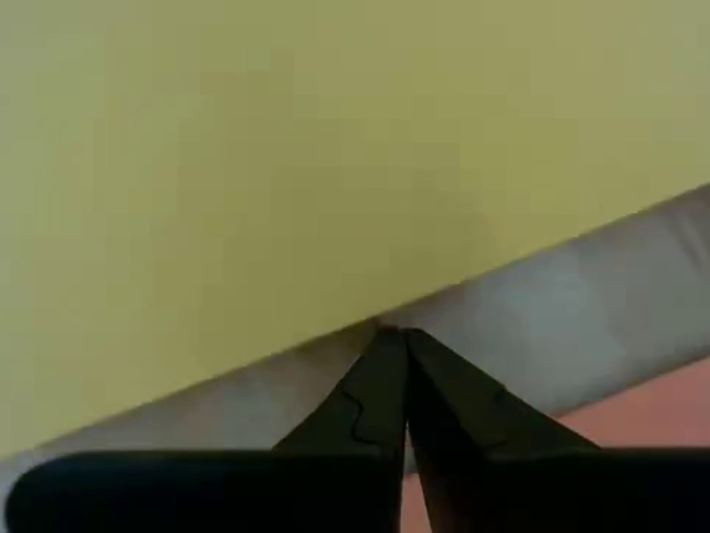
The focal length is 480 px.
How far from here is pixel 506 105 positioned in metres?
0.09

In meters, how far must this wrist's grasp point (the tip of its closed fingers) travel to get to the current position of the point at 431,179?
0.04

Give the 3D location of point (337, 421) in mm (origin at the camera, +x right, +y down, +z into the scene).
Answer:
(-2, 20, 63)

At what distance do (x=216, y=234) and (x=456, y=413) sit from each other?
0.197 ft

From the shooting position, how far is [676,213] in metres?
0.09

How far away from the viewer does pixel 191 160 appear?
0.326ft

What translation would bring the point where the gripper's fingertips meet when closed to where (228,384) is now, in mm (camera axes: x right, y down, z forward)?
(-41, 8, 0)

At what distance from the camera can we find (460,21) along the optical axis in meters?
0.09

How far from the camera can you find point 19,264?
103 mm

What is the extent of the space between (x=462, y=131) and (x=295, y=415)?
70 mm

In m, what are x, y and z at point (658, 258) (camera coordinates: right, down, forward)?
(0.061, -0.002, 0.095)

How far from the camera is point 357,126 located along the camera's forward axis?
0.314 ft

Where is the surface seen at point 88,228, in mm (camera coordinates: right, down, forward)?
(-56, -8, 101)

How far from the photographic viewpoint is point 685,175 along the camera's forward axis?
3.51 inches

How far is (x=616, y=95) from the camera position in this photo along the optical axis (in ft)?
0.30

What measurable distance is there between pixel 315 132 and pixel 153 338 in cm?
5.4

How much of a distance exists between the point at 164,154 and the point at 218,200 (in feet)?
0.05

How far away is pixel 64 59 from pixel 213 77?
3.3cm

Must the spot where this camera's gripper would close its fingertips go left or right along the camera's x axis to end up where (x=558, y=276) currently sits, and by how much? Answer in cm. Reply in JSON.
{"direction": "right", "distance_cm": 2.9}

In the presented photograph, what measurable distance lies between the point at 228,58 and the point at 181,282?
0.154 feet

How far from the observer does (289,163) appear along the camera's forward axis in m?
0.10
